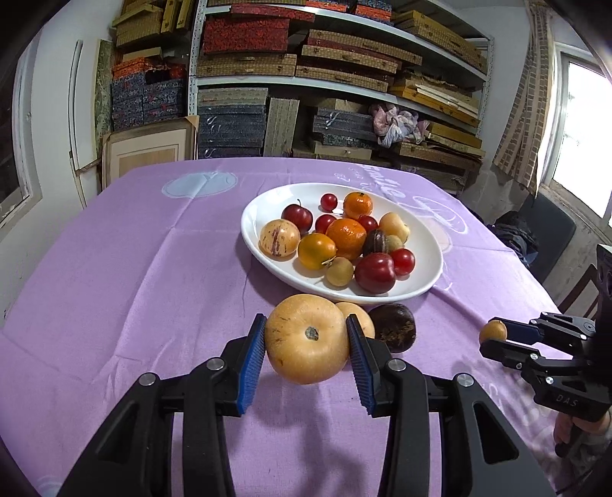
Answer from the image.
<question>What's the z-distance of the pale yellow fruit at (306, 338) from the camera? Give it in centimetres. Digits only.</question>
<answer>10.4</answer>
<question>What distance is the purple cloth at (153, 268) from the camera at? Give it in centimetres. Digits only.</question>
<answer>23.6</answer>
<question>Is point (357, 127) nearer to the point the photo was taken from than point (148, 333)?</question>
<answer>No</answer>
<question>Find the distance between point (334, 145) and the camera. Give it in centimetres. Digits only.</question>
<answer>124.9</answer>
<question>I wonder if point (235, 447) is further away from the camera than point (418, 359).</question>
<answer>No</answer>
